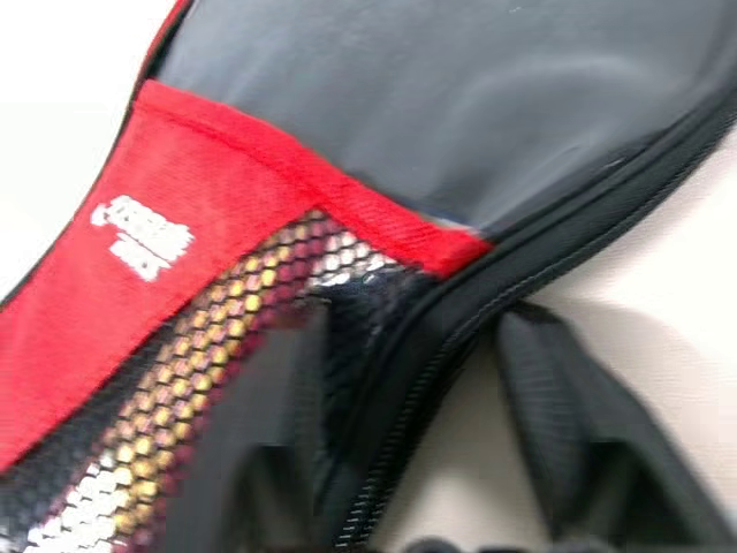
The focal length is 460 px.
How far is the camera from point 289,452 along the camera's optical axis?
6.3 centimetres

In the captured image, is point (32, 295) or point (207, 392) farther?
point (32, 295)

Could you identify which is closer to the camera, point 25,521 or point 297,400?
point 297,400

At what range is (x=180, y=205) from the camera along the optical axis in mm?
118

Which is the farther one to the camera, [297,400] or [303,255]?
[303,255]

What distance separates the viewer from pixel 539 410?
0.072 meters

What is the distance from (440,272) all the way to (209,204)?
0.063m

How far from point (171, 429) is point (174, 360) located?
0.049 feet

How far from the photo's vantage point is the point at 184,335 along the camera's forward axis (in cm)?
10.1

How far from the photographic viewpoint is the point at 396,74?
0.382ft

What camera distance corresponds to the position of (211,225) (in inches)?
4.36

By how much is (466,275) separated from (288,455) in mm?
45

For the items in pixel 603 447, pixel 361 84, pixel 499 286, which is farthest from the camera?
pixel 361 84

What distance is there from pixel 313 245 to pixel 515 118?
5.2 cm

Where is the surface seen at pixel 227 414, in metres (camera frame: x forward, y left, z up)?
(0.066, 0.020, -0.020)

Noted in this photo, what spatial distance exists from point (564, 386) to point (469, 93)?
0.229ft

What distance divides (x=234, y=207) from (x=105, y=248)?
44 mm

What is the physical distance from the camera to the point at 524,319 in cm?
7.9

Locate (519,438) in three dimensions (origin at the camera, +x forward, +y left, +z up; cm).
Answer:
(7.8, -2.7, -2.8)

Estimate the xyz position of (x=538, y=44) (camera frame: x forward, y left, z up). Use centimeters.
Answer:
(10.3, -4.0, 5.3)

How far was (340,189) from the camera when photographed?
0.330 ft

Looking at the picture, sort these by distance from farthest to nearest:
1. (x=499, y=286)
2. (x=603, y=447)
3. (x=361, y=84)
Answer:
(x=361, y=84)
(x=499, y=286)
(x=603, y=447)

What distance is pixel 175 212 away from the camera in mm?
118
